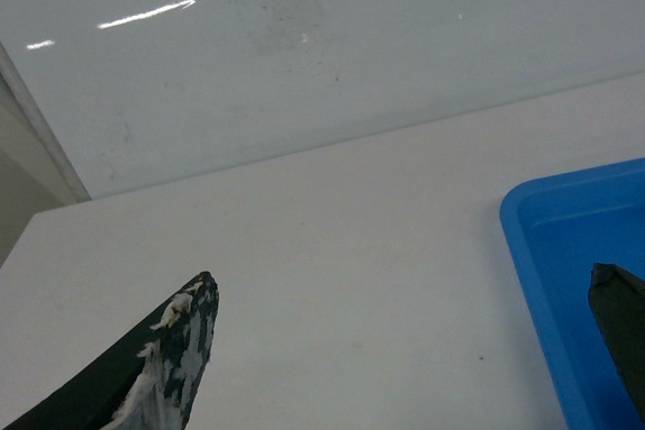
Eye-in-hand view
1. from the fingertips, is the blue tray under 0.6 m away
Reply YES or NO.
YES
